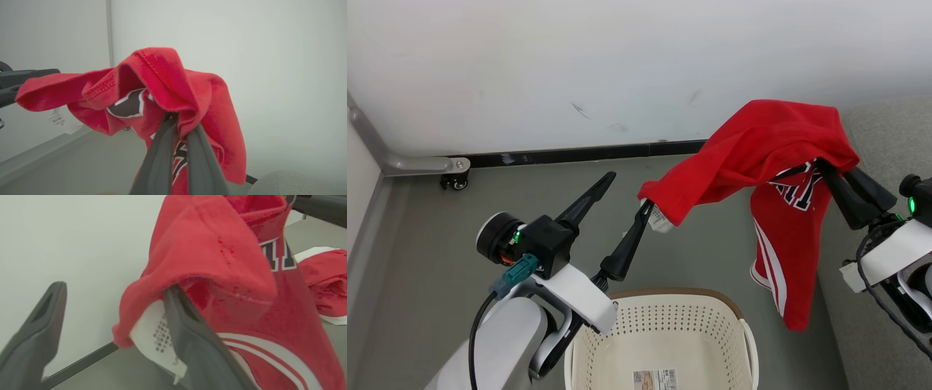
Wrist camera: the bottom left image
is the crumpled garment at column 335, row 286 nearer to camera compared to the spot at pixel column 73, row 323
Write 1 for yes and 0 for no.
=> 1
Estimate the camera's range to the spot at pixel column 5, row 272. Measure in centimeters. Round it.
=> 54 centimeters
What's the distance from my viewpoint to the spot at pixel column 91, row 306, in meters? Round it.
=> 0.82 meters
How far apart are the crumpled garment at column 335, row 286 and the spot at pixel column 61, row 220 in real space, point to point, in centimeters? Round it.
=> 61 centimeters
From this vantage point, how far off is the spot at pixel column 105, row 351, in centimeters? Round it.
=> 96 centimeters
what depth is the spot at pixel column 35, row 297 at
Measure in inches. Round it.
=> 25 inches
